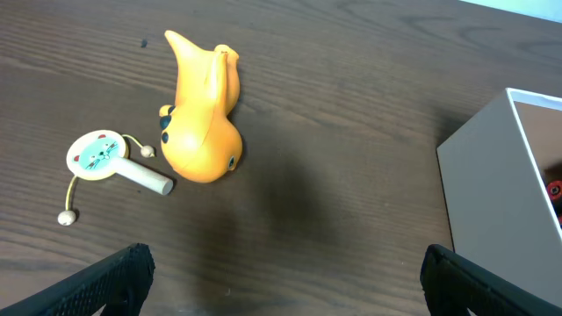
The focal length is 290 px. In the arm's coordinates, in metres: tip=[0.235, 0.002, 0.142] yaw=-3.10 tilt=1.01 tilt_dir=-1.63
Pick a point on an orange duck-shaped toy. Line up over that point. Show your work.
Orange duck-shaped toy: at (202, 140)
Where the gripper would land: (251, 300)
Offset right in the picture ≈ -0.049 m
Offset up in the picture ≈ 0.105 m
Picture right, in the arm's axes = (cos(yaw), sin(yaw)) = (cos(-3.10), sin(-3.10)) = (-0.999, -0.042)
Picture up, in the arm's axes = (-sin(yaw), cos(yaw)) = (0.042, -0.999)
Move = offset right × picture right + offset up × picture up = -0.049 × (-0.999, -0.042) + 0.105 × (0.042, -0.999) = (0.053, -0.103) m
Goal = tip + move = (0.235, 0.002) + (0.053, -0.103) = (0.288, -0.101) m
Distance to move = √(0.053² + (-0.103)²) = 0.116 m
Already lined up (within 0.02 m)? 0.116 ≥ 0.02, so no
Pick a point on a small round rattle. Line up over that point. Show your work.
Small round rattle: at (98, 152)
Where the gripper would land: (251, 300)
Offset right in the picture ≈ -0.148 m
Offset up in the picture ≈ 0.118 m
Picture right, in the arm's axes = (cos(yaw), sin(yaw)) = (cos(-3.10), sin(-3.10)) = (-0.999, -0.042)
Picture up, in the arm's axes = (-sin(yaw), cos(yaw)) = (0.042, -0.999)
Move = offset right × picture right + offset up × picture up = -0.148 × (-0.999, -0.042) + 0.118 × (0.042, -0.999) = (0.153, -0.112) m
Goal = tip + move = (0.235, 0.002) + (0.153, -0.112) = (0.388, -0.110) m
Distance to move = √(0.153² + (-0.112)²) = 0.190 m
Already lined up (within 0.02 m)? 0.190 ≥ 0.02, so no
